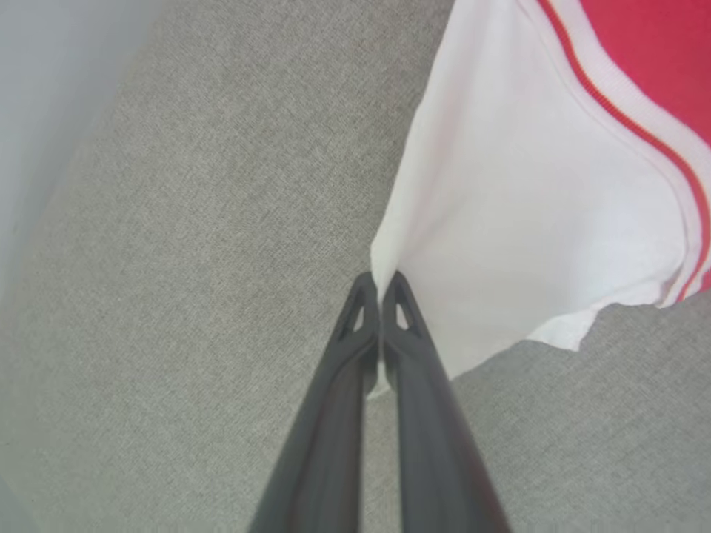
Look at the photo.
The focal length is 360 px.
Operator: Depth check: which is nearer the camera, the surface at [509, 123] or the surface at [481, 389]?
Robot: The surface at [509, 123]
